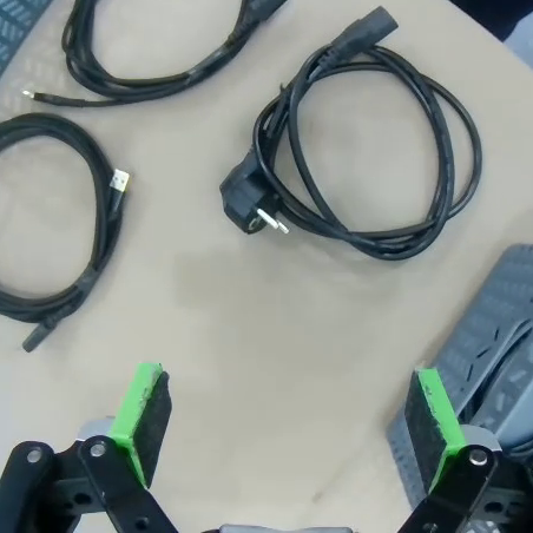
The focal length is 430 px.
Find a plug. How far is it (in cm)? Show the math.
Pixel: (250, 197)
Edge pixels: (226, 215), (273, 189)
Apparent span = √((273 - 226)² + (215 - 189)²) = 54 px
Physical span ≈ 3.6 cm
Distance from the camera = focal length · physical span / apparent span = 430 · 3.6 / 54 = 28.7 cm
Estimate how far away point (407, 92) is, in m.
0.302
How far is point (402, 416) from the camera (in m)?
0.320
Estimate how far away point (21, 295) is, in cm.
28.4
